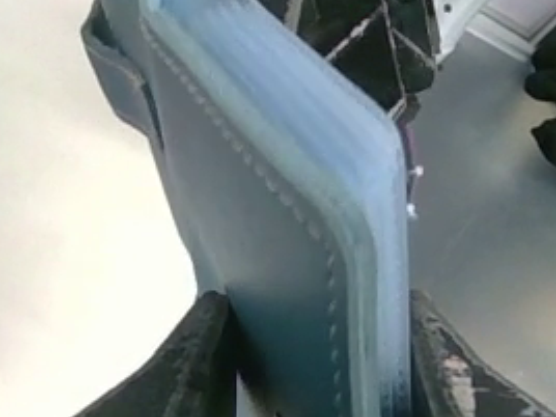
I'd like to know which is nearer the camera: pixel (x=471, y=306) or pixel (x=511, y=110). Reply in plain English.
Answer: It's pixel (x=471, y=306).
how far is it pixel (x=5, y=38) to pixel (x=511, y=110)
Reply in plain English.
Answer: About 483mm apart.
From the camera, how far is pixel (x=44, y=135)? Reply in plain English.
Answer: About 595mm.
